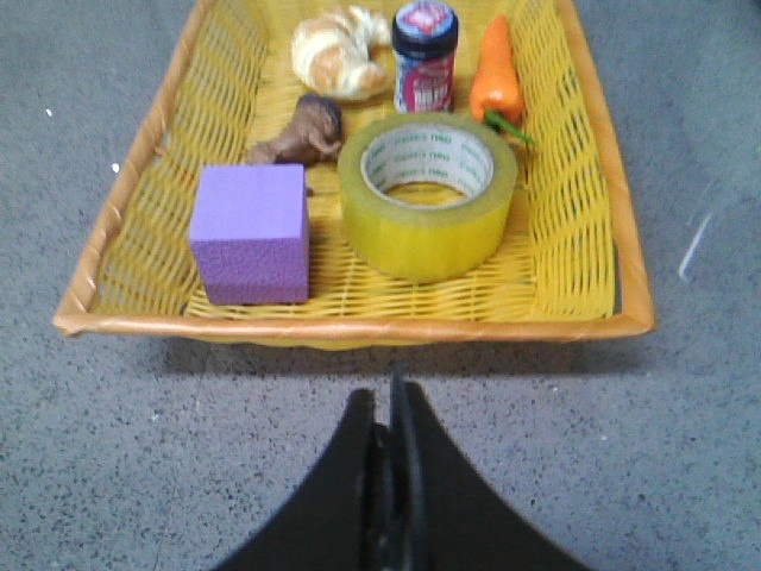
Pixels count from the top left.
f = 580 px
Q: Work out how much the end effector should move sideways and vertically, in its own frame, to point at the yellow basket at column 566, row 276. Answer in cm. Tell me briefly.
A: It's 10.4 cm to the right and 4.9 cm down.
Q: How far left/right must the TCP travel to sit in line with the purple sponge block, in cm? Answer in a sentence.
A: The horizontal offset in the image from the tool tip to the purple sponge block is 7.2 cm to the left.
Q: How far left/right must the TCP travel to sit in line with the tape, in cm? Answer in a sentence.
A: The horizontal offset in the image from the tool tip to the tape is 2.0 cm to the right.
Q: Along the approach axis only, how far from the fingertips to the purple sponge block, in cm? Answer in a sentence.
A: In the pointing direction, the distance still to close between the jaws and the purple sponge block is 20.5 cm.
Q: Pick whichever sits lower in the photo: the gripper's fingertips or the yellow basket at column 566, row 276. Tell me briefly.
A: The gripper's fingertips are lower in the photo.
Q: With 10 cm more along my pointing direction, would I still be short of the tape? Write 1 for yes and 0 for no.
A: 1
